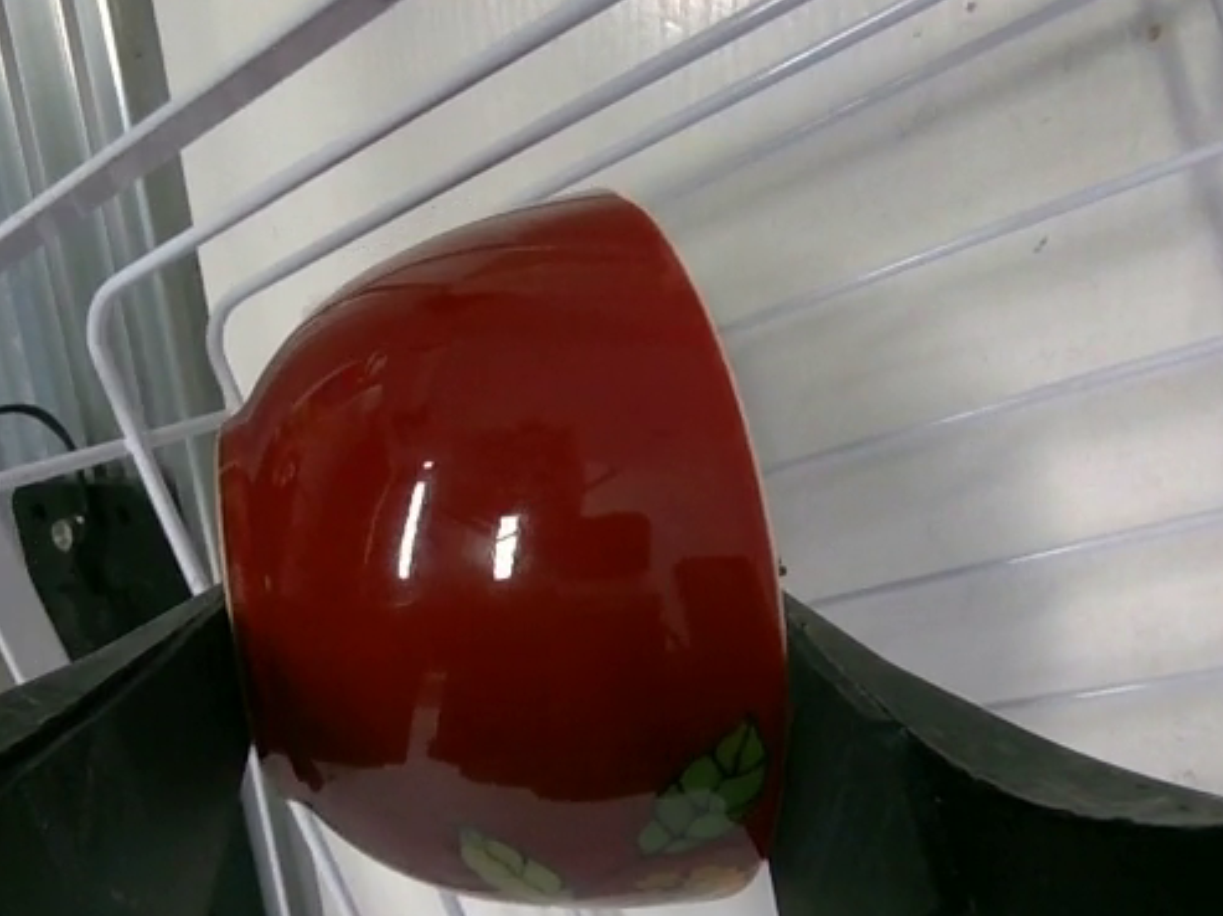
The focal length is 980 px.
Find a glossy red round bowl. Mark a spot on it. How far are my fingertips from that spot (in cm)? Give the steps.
Where the fingertips would meet: pixel (495, 601), depth ≈ 14.9 cm
Glossy red round bowl: pixel (487, 559), depth ≈ 10.5 cm
Ahead = object depth - fingertip depth = 10.5 - 14.9 = -4.4 cm
Right of the fingertips ≈ 0.1 cm
Down from the fingertips ≈ -1.0 cm
Total distance = sqrt(ahead^2 + right^2 + down^2) = sqrt((-4.4)^2 + 0.1^2 + (-1.0)^2) = 4.5 cm
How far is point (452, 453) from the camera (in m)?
0.106
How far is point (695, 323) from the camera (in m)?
0.111
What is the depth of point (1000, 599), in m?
0.212
